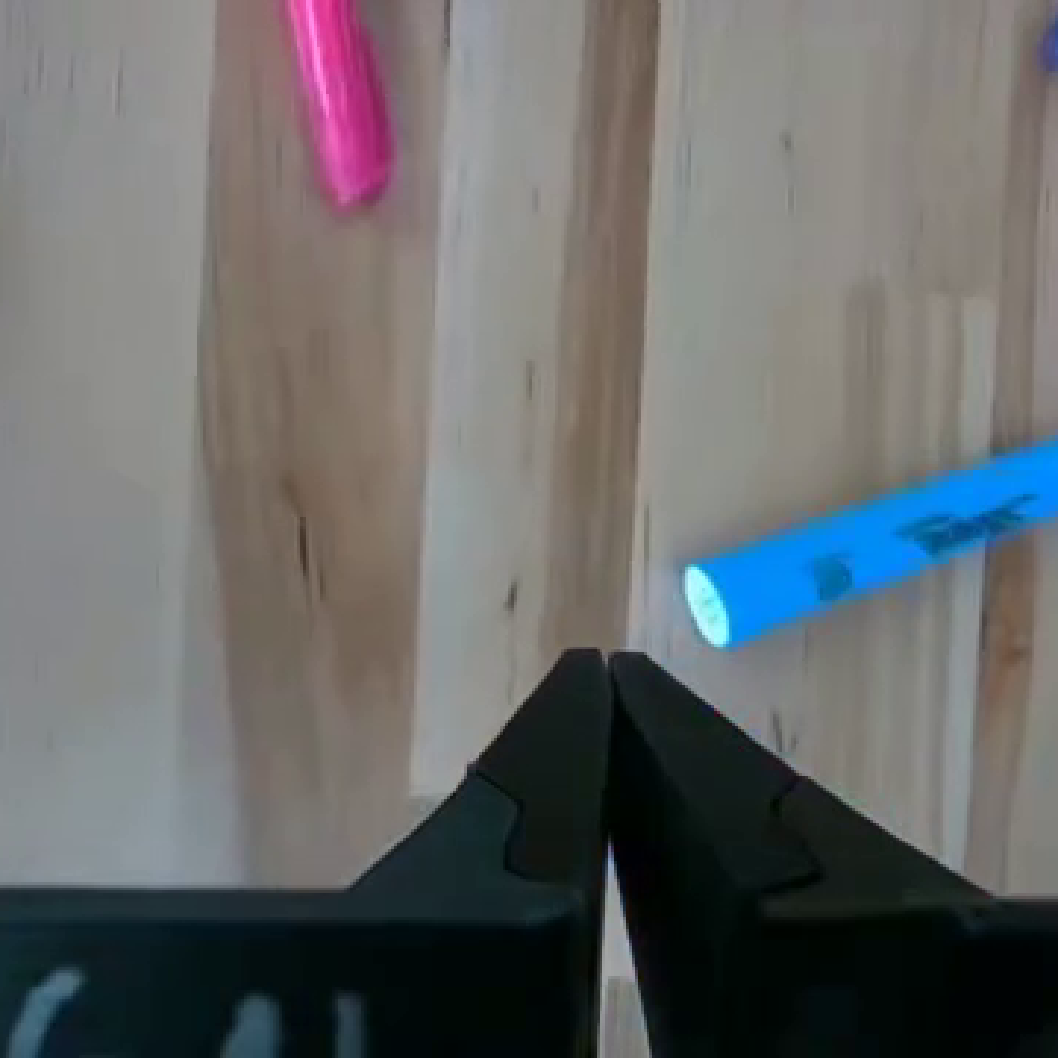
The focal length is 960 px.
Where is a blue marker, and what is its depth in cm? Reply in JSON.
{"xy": [783, 577], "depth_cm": 19.3}
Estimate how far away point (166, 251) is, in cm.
17.4
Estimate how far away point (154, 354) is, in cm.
17.4
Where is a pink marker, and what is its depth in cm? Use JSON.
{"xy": [345, 107], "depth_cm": 17.4}
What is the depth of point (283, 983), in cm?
3.5
